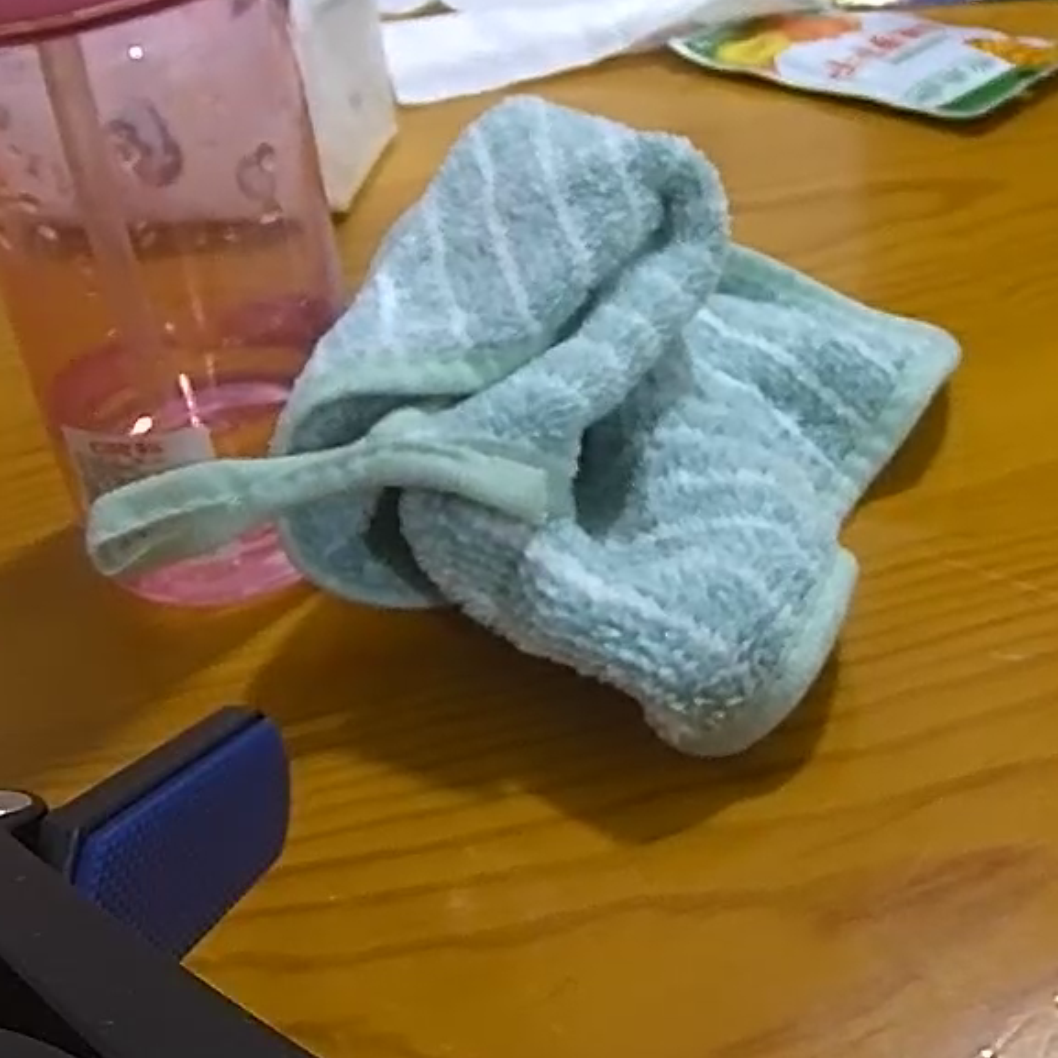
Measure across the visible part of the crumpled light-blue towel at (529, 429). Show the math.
Real span ≈ 9.8 cm
Edges: (467, 618), (629, 129)
Span in the image = √((629 − 467)² + (618 − 129)²) = 515 px
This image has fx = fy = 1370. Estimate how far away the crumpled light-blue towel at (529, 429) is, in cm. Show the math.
Depth = focal length × real span / span in the image = 1370 × 9.8 / 515 = 26.1 cm
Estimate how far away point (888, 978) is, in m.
0.19
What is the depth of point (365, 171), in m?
0.47
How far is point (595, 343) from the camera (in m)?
0.24
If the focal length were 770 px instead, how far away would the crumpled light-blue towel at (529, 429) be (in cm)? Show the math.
Depth = focal length × real span / span in the image = 770 × 9.8 / 515 = 14.7 cm
